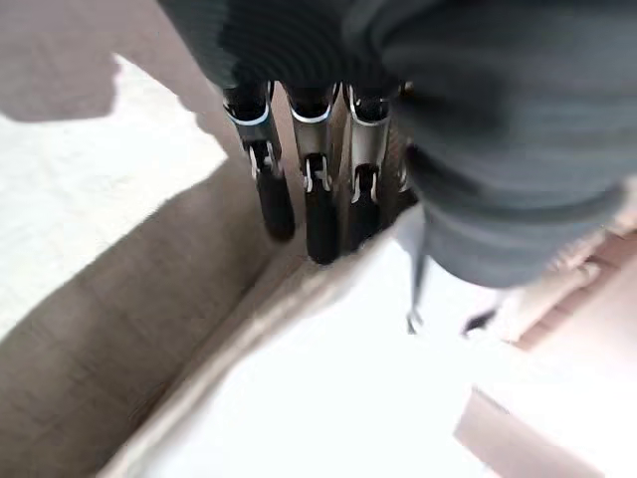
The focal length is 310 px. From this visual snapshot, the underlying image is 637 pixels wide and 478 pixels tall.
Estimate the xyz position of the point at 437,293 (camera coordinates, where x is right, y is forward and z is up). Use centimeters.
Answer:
(3.2, 8.9, -1.0)

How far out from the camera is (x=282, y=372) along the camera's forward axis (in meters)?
0.100

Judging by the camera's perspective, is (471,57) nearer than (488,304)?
Yes

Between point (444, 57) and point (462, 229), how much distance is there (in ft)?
0.110

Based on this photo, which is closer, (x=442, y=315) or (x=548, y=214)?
(x=548, y=214)

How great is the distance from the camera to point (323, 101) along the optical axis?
0.103 m

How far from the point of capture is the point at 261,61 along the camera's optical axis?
0.067m

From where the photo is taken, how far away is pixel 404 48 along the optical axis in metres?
0.050

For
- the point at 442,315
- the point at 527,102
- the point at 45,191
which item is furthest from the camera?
the point at 45,191

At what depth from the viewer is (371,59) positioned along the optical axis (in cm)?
6.0

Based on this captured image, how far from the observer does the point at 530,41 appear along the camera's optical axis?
39 millimetres

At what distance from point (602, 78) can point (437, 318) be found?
72 mm

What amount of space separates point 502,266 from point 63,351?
181 millimetres

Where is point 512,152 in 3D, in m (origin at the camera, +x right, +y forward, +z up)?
(0.029, 0.048, 0.016)

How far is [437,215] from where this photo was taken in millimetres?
70

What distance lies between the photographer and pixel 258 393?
0.098 meters

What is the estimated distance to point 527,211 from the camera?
0.195 feet

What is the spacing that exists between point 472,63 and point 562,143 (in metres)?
0.018

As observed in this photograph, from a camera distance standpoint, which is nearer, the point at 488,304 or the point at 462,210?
the point at 462,210

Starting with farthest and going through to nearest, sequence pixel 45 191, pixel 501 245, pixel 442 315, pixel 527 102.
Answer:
pixel 45 191, pixel 442 315, pixel 501 245, pixel 527 102

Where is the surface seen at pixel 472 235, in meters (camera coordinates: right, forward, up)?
(0.031, 0.067, 0.005)
